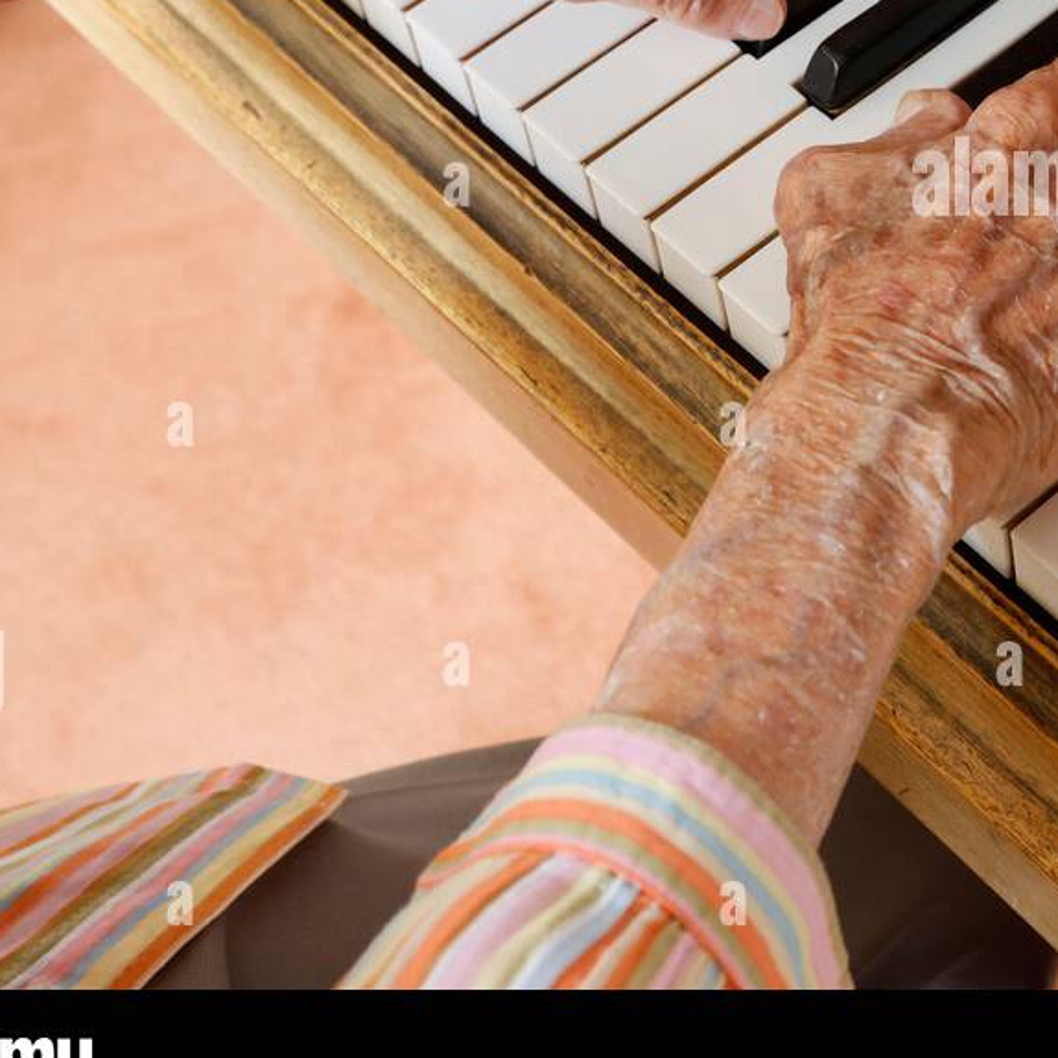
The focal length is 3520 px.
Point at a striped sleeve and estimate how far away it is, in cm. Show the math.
Position in the image: (620, 880)
Edges: (389, 922), (817, 865)
Size in the image = sqrt((817 - 389)^2 + (922 - 865)^2) = 432 px
True size ≈ 7.9 cm
Distance = focal length * true size / size in the image = 3520 * 7.9 / 432 = 64.4 cm
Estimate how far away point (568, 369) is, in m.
0.806
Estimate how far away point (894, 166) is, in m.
0.745
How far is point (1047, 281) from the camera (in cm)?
72.3
